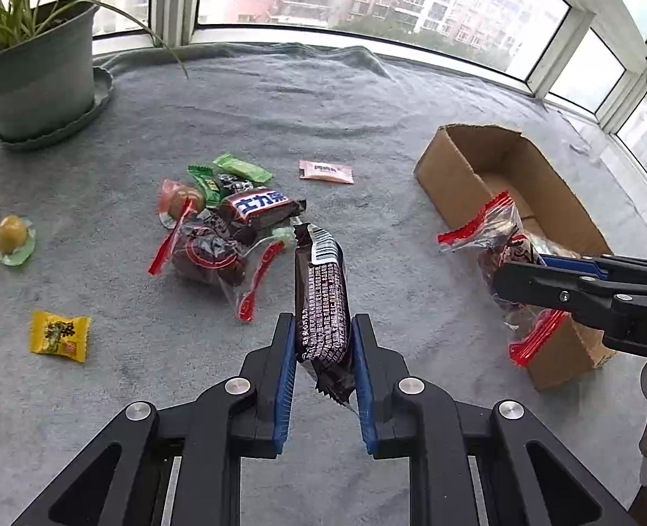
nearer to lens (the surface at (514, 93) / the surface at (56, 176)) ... the surface at (56, 176)
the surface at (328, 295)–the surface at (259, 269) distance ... 0.096 m
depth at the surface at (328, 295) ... 0.120 m
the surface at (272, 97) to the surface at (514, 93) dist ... 0.667 m
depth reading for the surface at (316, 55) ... 0.429 m
